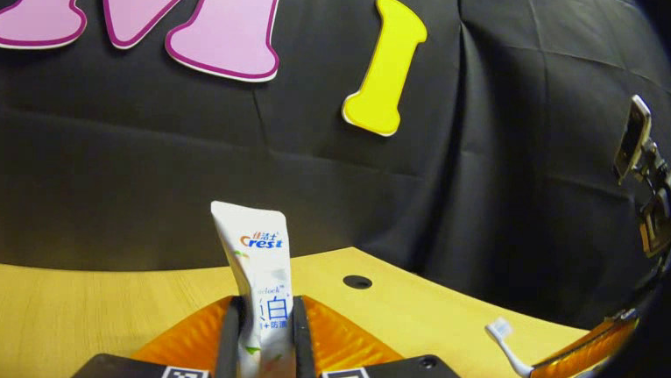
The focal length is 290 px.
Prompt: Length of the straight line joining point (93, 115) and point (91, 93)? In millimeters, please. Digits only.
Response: 26

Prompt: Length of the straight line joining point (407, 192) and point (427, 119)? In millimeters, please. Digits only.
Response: 187

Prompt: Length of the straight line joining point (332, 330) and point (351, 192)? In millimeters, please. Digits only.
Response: 392

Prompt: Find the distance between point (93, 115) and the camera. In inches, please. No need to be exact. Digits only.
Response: 7

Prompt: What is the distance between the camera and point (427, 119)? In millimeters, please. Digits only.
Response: 588

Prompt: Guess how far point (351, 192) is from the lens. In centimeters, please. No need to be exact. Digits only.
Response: 49

